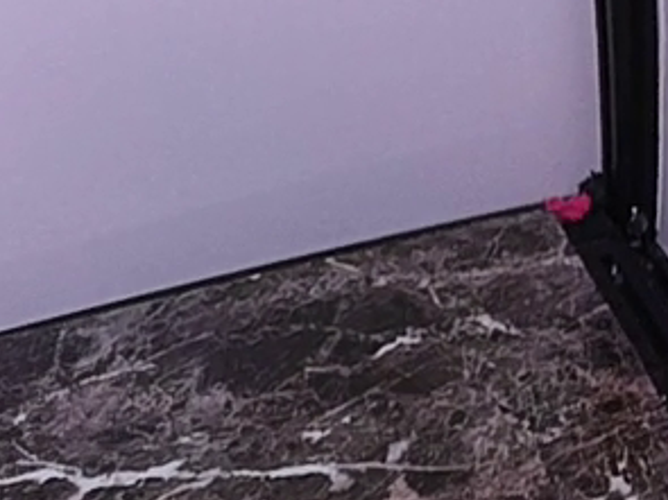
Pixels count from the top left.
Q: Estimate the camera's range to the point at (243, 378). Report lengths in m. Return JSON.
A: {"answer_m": 0.403}
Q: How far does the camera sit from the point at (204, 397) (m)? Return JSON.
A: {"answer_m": 0.397}
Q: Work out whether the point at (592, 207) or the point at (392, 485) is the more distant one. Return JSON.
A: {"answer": "point at (592, 207)"}
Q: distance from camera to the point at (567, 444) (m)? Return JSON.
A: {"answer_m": 0.321}
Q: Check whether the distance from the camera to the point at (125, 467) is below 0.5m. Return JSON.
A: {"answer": true}
